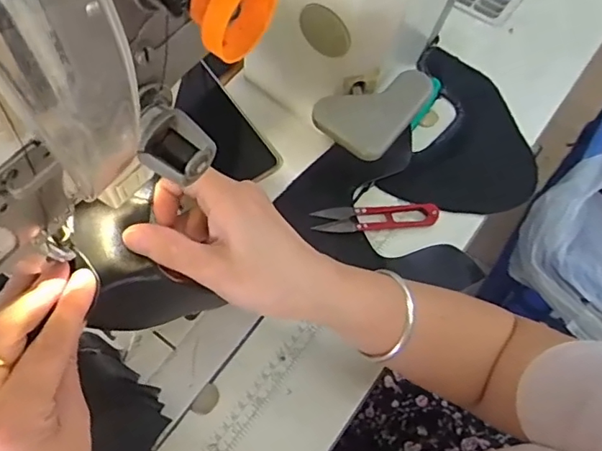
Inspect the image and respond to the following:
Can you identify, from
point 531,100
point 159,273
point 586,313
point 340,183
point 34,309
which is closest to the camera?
point 34,309

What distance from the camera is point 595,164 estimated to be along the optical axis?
67.0 cm

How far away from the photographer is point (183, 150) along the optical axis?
17.5 centimetres

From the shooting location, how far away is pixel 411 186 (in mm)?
520

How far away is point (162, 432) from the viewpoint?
1.372 ft

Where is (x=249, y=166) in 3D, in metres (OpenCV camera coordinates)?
(-0.052, -0.059, 0.532)

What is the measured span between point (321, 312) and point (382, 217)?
0.21 meters

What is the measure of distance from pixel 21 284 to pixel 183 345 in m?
0.19

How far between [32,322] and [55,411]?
0.04m

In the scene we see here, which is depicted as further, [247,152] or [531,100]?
[531,100]

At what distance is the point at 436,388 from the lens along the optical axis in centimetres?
39.6

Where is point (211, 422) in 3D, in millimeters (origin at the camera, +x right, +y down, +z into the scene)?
(-72, 159, 428)

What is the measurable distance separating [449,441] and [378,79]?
0.39m

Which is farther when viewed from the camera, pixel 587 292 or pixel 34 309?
pixel 587 292

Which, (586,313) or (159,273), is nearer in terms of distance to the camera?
(159,273)

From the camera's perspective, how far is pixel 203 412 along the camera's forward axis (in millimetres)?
431

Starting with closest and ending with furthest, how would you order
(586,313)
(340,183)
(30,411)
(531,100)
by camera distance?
(30,411) < (340,183) < (586,313) < (531,100)

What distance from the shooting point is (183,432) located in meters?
0.42

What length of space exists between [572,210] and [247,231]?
46.9 cm

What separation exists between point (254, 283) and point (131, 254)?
6.9cm

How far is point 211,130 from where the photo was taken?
53.6 centimetres

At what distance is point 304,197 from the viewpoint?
0.51m

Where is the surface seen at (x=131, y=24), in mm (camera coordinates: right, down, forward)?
(-48, -57, 150)
